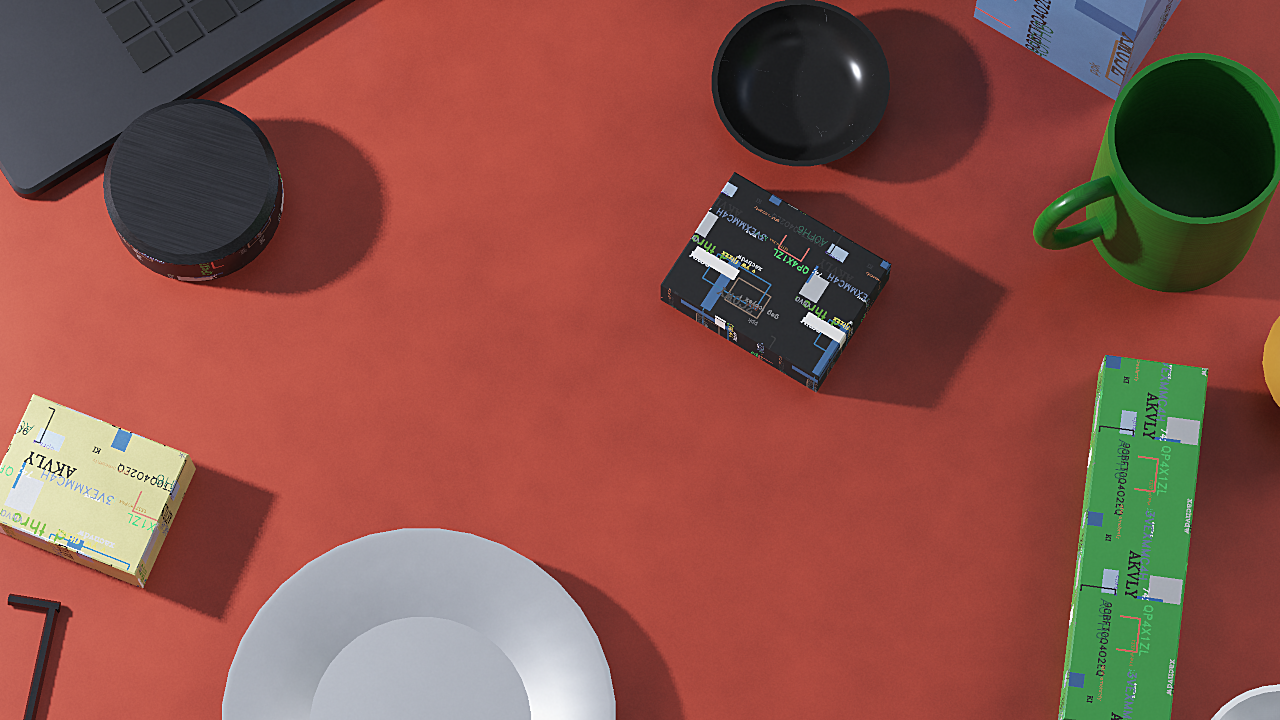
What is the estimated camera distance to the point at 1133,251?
1876 mm

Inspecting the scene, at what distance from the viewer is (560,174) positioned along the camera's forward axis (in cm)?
193.5

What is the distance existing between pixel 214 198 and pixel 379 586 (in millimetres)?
205

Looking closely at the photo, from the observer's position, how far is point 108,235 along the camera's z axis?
6.328 feet

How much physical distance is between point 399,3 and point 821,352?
282 mm

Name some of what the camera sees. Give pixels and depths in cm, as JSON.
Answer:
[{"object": "box", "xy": [775, 281], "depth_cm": 189.0}, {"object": "bowl", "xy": [800, 82], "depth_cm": 194.2}]

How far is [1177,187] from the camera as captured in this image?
1924mm

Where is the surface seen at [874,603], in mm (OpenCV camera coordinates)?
(112, 116, 1872)

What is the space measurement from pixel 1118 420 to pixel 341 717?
393mm

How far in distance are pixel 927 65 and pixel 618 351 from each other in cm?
21.2

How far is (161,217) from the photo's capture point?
6.214ft

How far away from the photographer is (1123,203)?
6.022 ft

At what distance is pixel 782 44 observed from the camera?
1946 millimetres

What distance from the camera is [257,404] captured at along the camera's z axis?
6.246ft

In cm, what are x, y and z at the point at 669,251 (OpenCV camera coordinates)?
(1.4, -5.3, 192.3)
